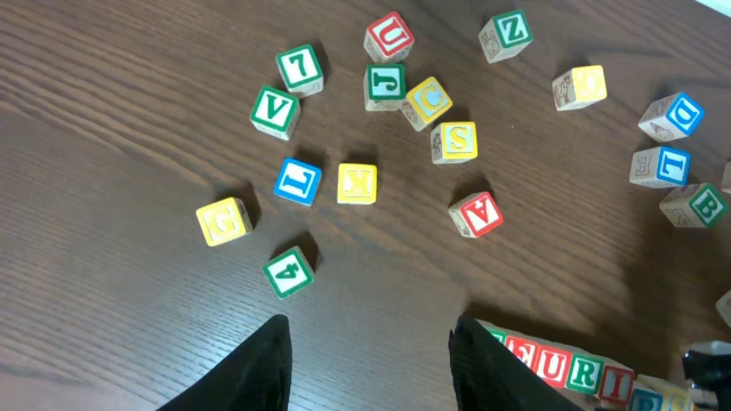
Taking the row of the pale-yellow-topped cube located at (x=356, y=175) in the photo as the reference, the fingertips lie below it.
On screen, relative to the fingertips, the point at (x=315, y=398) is lower.
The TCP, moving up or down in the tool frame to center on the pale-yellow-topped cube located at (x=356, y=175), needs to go 36 mm down.
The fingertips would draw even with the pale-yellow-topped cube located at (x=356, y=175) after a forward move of 204 mm.
